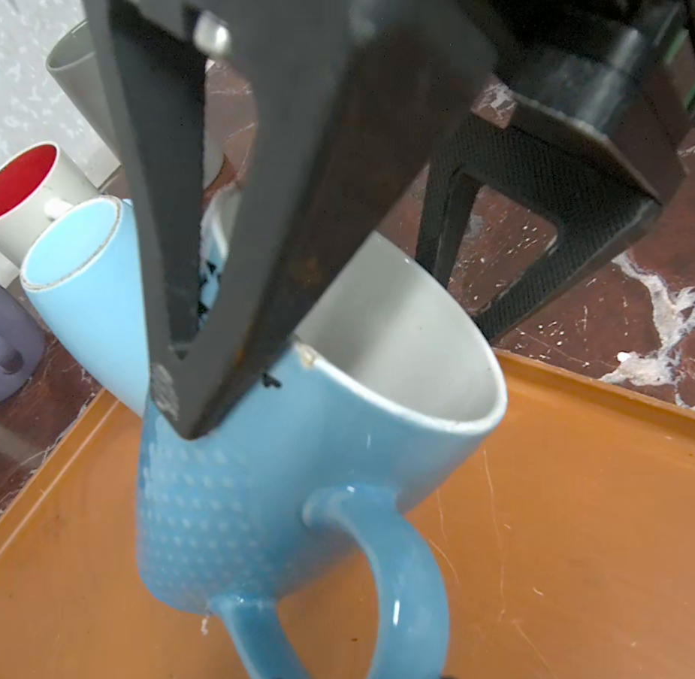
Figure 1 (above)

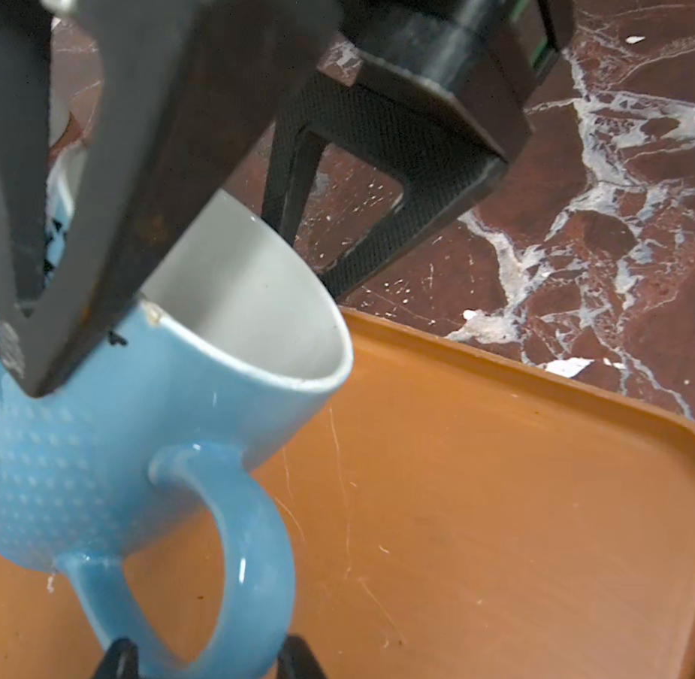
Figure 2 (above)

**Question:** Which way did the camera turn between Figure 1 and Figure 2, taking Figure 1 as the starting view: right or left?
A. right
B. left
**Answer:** A

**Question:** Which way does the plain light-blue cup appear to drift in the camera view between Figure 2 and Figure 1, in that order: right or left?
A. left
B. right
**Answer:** B

